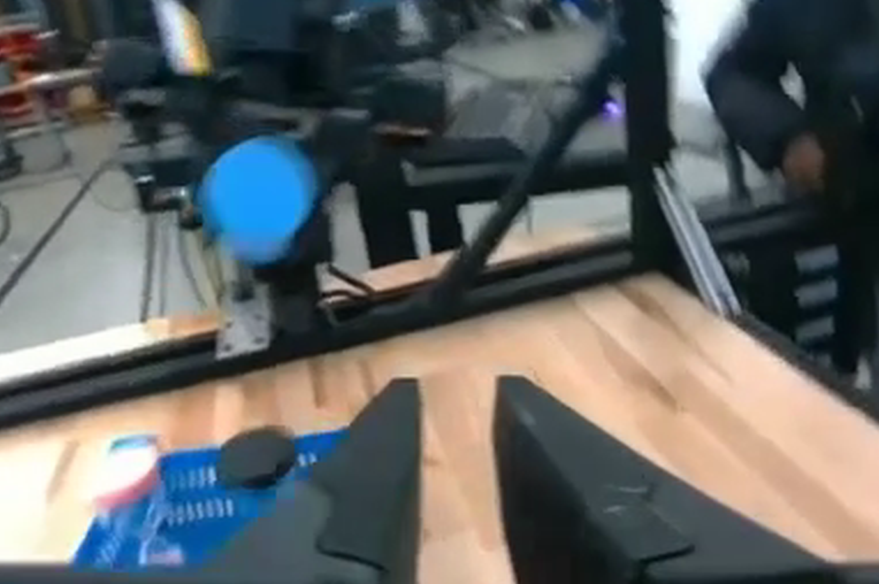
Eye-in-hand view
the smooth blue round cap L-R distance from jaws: 7.5 centimetres left
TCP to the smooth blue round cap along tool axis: 24.3 centimetres
